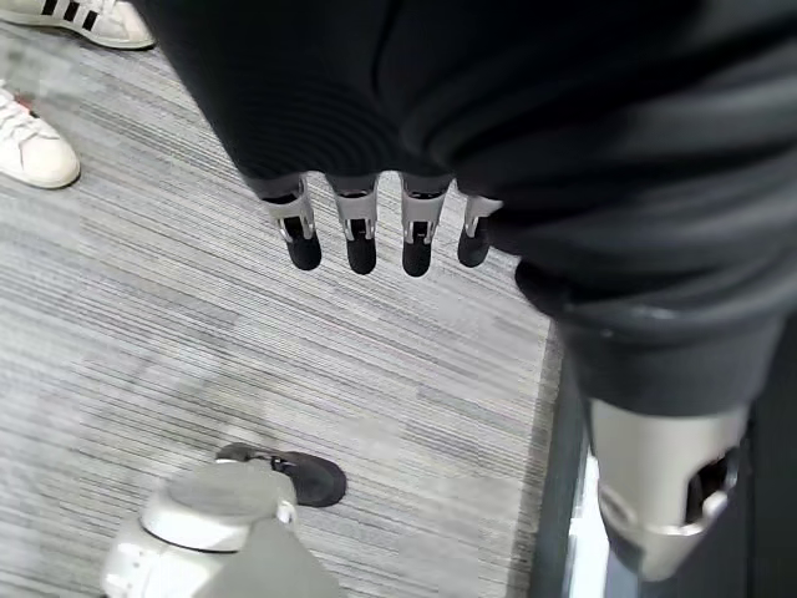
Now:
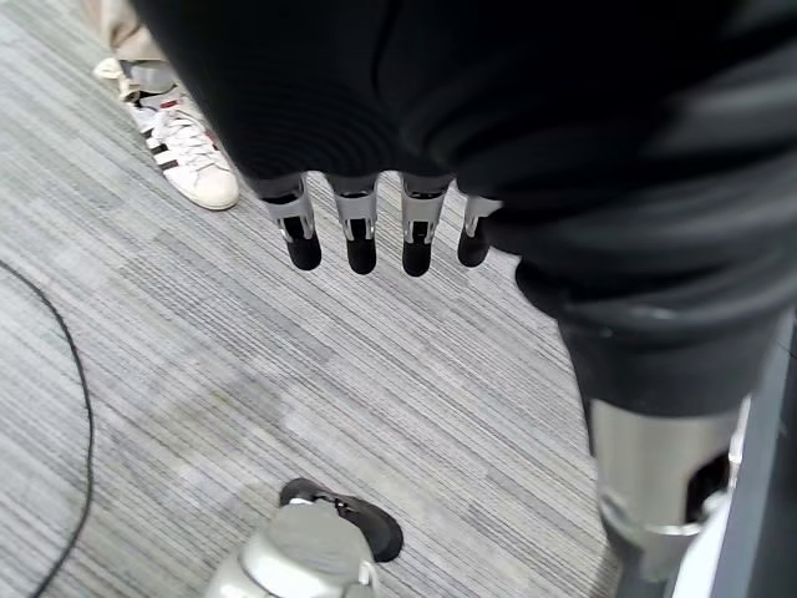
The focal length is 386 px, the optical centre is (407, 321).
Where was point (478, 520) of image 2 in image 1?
[416, 434]
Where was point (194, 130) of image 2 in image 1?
[7, 101]
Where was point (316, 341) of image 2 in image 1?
[216, 308]
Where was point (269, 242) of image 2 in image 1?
[132, 212]
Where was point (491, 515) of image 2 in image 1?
[428, 427]
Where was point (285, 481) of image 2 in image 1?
[218, 450]
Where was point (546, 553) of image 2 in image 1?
[483, 447]
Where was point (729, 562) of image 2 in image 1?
hidden
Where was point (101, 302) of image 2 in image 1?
out of view
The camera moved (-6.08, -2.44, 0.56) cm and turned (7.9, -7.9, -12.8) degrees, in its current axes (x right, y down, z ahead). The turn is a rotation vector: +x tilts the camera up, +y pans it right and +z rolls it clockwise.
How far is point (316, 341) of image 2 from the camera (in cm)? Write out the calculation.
Same point in image 1: (216, 308)
Lens distortion: small
Without the rotation = (216, 308) rotated by (-7.9, 7.9, 12.8) degrees = (280, 326)
Shift in x = 280 − 316 = -36 px
Pixels from centre = 280 − 407 = -127 px
Depth = (focal length × move right − pixels from centre × move ahead) / shift = (386 × (-6.08) − (-127) × 0.56) / (-36) = (-2346.88 − (-71.12)) / (-36) = -2275.76 / (-36) = 63.2 cm
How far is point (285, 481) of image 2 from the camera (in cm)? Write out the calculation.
Same point in image 1: (218, 450)
Lens distortion: small
Without the rotation = (218, 450) rotated by (-7.9, 7.9, 12.8) degrees = (244, 462)
Shift in x = 244 − 285 = -41 px
Pixels from centre = 244 − 407 = -163 px
Depth = (focal length × move right − pixels from centre × move ahead) / shift = (386 × (-6.08) − (-163) × 0.56) / (-41) = (-2346.88 − (-91.28)) / (-41) = -2255.6 / (-41) = 55.0 cm
